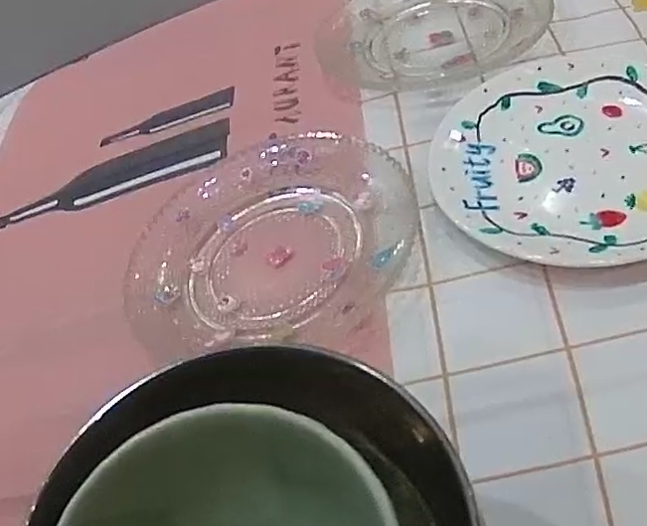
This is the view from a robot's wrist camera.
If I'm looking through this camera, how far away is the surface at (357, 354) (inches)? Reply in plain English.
The camera sees the surface at (357, 354) at a depth of 12.1 in.
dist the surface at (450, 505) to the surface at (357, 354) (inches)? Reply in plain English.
The real-world distance between the surface at (450, 505) and the surface at (357, 354) is approximately 6.6 in.
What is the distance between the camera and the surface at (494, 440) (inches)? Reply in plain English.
Seen from the camera, the surface at (494, 440) lies at a depth of 10.2 in.
